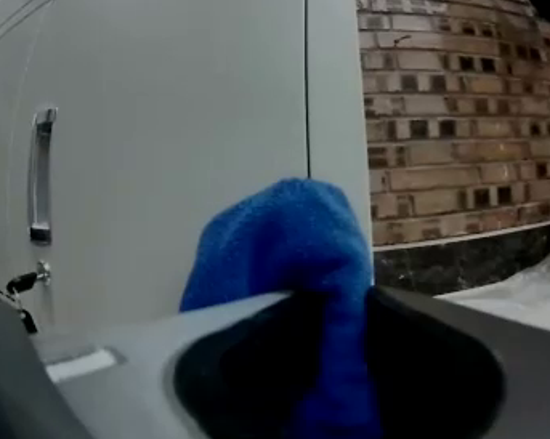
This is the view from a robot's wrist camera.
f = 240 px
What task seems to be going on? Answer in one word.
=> Wiping
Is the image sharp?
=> No, the image is somewhat soft and blurry.
Point [329, 364] is how far from the camera? Use a full sentence.
=> Along the camera's viewing axis, point [329, 364] is 0.10 meters out.
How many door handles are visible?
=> There is one door handle visible.
